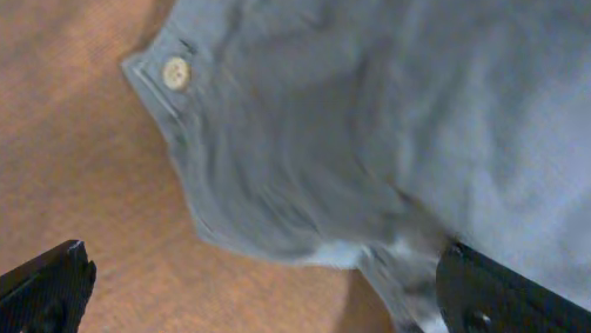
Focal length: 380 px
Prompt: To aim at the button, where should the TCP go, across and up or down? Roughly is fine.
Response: Shift 5 cm left and 1 cm up.

